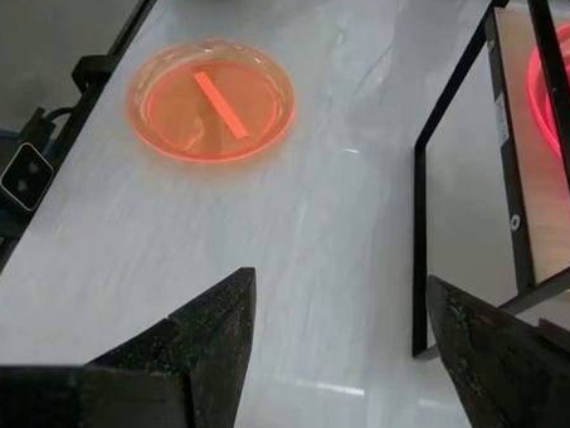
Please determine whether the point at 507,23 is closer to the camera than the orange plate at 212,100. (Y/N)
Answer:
Y
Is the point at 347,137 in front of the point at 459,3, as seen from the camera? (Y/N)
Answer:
Y
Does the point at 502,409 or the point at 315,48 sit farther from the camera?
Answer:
the point at 315,48
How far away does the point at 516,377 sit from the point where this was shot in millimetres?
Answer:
67 millimeters
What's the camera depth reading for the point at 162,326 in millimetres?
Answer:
74 millimeters
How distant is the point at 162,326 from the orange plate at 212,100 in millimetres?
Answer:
346 millimeters
